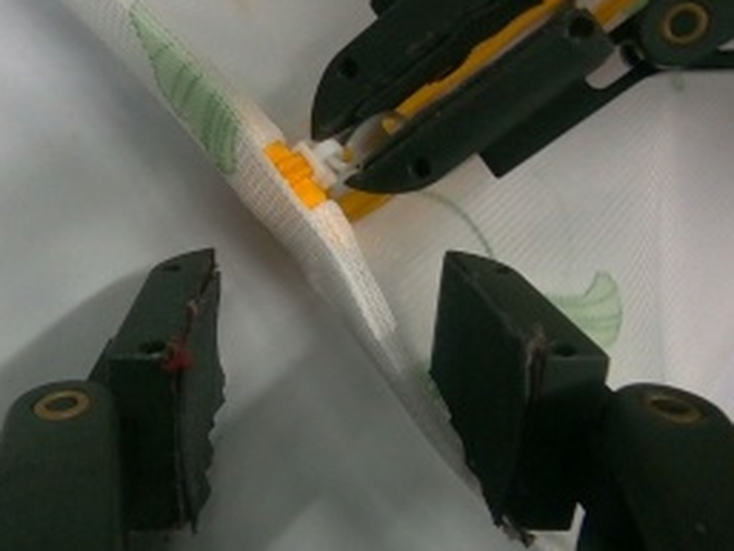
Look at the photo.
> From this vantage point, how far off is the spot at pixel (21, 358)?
about 9.4 centimeters
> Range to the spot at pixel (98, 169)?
about 11.0 centimeters
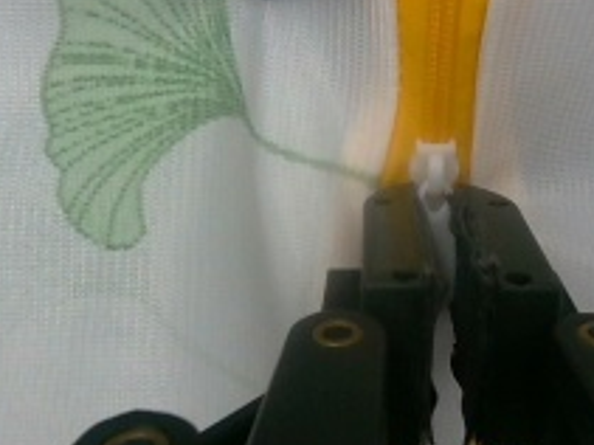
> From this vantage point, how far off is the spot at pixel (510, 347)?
about 6.9 centimeters
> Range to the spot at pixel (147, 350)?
about 11.1 centimeters
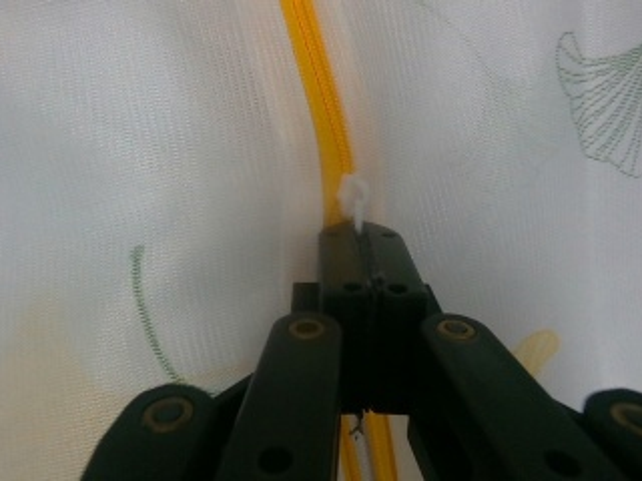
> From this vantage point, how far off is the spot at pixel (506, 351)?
about 6.5 centimeters
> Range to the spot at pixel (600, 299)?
about 13.4 centimeters
